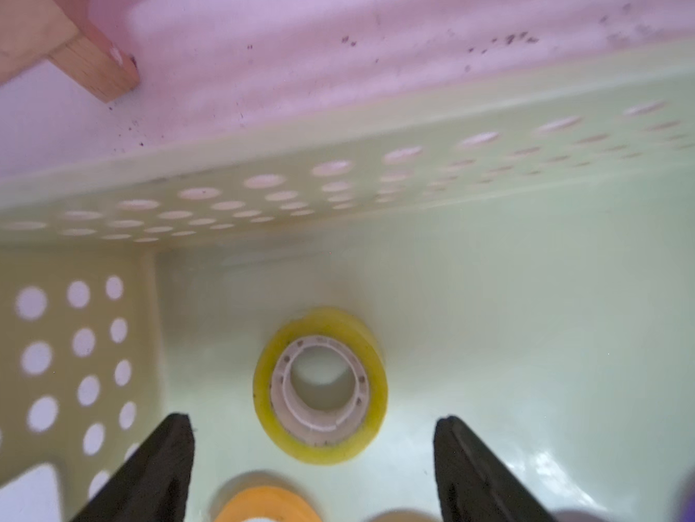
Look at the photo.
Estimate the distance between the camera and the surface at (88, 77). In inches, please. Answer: 5.1
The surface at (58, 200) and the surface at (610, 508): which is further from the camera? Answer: surface at (610, 508)
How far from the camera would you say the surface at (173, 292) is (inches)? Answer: 5.7
